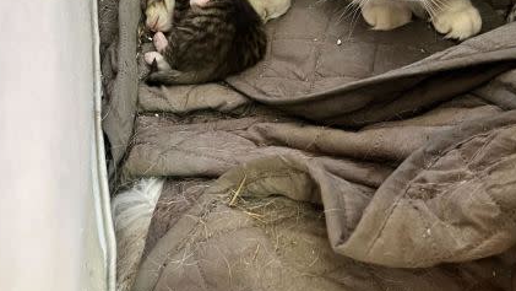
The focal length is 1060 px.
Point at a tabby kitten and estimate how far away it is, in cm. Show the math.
Location: (204, 36)
Edges: (153, 38), (265, 32)
Span in the image = sqrt((265 - 153)**2 + (38 - 32)**2) = 112 px
True span ~ 9.8 cm
Distance = focal length * true span / span in the image = 1060 * 9.8 / 112 = 92.8 cm
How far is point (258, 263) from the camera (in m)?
0.794
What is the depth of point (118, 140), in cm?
86.2
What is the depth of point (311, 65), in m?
0.952
